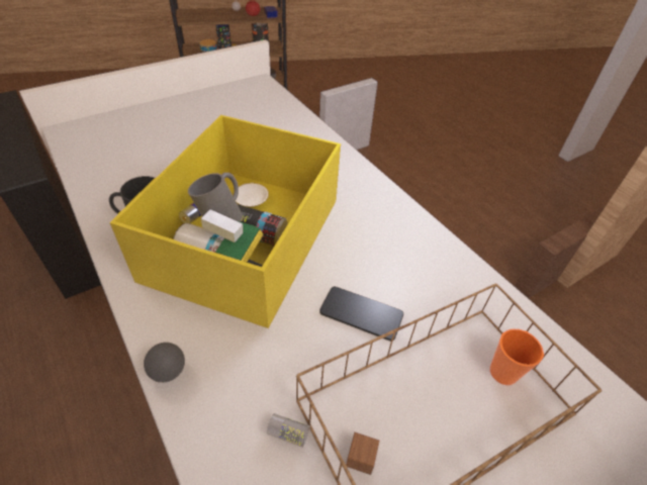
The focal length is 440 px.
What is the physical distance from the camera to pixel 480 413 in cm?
75.1

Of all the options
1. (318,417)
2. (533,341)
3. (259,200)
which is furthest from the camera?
(259,200)

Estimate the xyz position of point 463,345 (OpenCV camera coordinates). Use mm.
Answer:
(265, 194, 841)

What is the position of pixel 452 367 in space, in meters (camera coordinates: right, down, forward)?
(0.234, 0.227, 0.808)

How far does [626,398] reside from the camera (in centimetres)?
78.1

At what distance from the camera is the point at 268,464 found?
0.681 m

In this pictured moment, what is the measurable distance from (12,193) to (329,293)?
1191mm

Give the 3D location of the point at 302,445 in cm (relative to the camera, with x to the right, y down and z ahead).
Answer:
(-3.2, 31.1, 68.2)

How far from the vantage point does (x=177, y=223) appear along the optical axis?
99.0cm

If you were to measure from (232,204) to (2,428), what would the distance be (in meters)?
1.263

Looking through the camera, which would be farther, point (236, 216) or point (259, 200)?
point (259, 200)

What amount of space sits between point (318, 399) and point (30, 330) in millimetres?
1495

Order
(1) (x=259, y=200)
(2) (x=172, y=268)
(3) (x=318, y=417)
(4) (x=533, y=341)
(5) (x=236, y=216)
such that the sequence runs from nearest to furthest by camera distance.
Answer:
(3) (x=318, y=417) → (4) (x=533, y=341) → (2) (x=172, y=268) → (5) (x=236, y=216) → (1) (x=259, y=200)

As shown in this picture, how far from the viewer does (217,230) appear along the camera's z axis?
33.42 inches

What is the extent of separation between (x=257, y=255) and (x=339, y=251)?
18.1cm

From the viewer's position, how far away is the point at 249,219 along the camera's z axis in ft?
3.150

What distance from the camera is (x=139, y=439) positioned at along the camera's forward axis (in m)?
1.470

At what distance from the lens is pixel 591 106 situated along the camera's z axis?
2439 millimetres

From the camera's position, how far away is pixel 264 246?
992 millimetres

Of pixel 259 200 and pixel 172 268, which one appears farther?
pixel 259 200

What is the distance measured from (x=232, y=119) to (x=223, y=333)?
504mm
